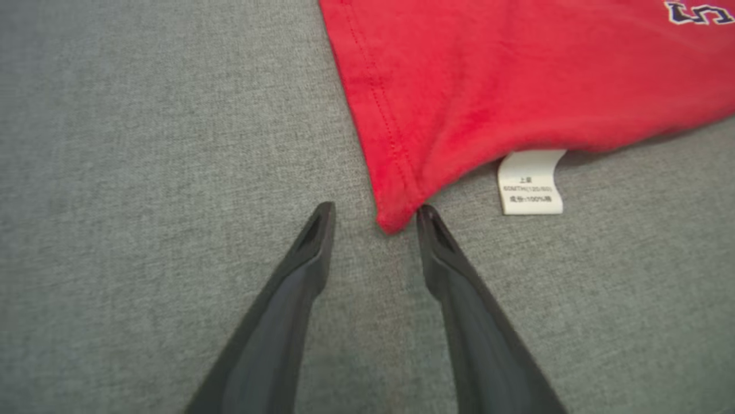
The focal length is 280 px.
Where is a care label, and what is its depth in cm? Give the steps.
Position in the image: (529, 183)
Endpoints: (497, 183), (555, 182)
Size in pixels = √((555 − 497)² + (183 − 182)²) = 58 px
Actual size ≈ 2.5 cm
Depth = focal length × actual size / size in pixels = 280 × 2.5 / 58 = 12.1 cm
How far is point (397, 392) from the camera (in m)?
0.088
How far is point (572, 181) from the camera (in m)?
0.116
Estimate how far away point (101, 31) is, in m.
0.141
